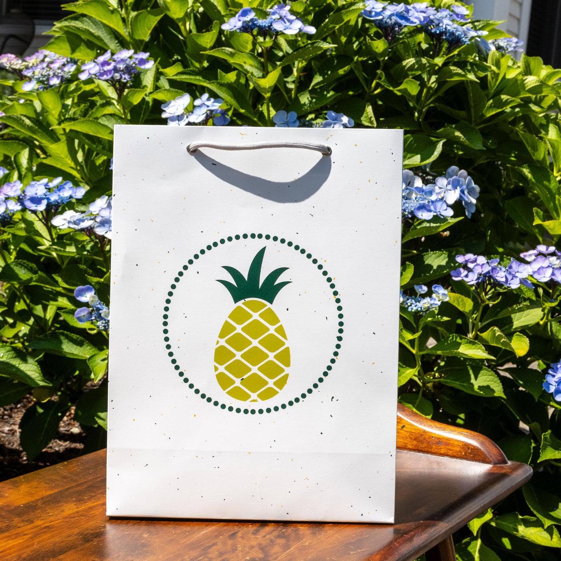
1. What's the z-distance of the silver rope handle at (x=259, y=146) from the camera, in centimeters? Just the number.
62.1
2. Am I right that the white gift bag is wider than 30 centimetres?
Nope.
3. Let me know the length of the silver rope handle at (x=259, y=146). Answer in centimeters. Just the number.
9.1
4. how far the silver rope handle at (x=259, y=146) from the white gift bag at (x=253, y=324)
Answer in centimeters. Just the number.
11.4
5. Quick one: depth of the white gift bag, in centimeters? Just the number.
62.3
